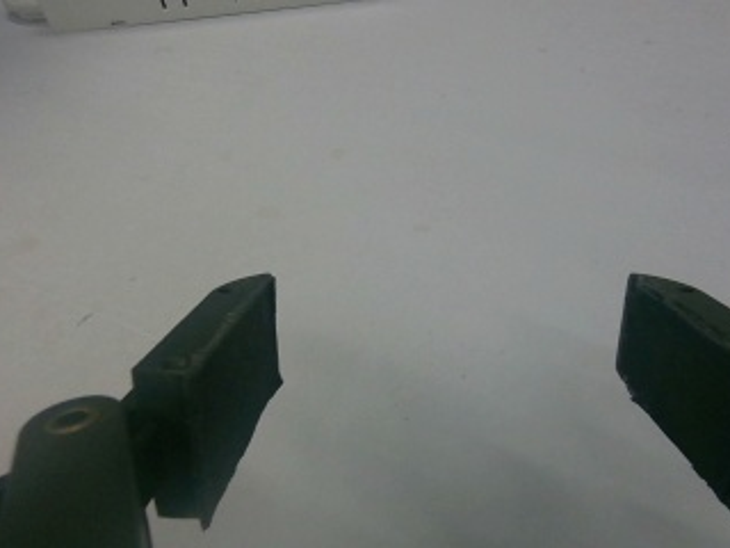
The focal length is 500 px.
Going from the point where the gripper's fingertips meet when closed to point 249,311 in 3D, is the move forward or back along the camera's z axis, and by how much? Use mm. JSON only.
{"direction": "back", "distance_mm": 28}

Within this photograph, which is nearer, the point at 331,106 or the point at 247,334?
the point at 247,334

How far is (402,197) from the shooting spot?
0.189 metres

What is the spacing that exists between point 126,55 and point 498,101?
8.43 inches

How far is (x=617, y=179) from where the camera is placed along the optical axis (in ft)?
0.608

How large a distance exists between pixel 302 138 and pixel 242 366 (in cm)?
15.9

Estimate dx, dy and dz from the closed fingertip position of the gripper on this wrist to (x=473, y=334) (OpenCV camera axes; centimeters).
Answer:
(1.5, 1.1, 3.3)

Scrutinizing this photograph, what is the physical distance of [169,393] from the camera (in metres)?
0.065

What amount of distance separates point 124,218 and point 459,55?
18.4 cm

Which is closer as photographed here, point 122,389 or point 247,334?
point 247,334

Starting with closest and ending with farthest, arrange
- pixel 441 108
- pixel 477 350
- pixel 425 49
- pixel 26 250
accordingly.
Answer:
pixel 477 350 → pixel 26 250 → pixel 441 108 → pixel 425 49

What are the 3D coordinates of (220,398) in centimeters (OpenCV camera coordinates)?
(-2.1, 1.8, 7.3)

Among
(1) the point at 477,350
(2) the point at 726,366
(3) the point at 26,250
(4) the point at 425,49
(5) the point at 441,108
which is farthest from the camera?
(4) the point at 425,49

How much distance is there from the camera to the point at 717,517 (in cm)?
10.5

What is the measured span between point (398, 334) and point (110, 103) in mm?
203

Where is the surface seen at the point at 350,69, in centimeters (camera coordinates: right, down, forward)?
(-0.7, -10.7, 26.1)

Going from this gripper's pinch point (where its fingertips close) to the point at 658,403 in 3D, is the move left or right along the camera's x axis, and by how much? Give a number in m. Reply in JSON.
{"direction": "right", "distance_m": 0.034}

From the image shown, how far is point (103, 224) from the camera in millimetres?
194

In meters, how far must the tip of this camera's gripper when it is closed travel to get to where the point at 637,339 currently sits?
0.041

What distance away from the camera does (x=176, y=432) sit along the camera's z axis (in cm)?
6.6

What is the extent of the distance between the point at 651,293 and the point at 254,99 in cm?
21.4

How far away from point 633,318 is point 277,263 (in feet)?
0.377

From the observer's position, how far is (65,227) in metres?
0.194

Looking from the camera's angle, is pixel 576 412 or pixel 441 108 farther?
pixel 441 108

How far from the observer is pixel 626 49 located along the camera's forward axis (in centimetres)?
25.5

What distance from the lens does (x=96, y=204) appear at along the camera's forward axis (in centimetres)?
20.3

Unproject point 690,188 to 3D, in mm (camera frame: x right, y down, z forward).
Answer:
(123, -33, 178)
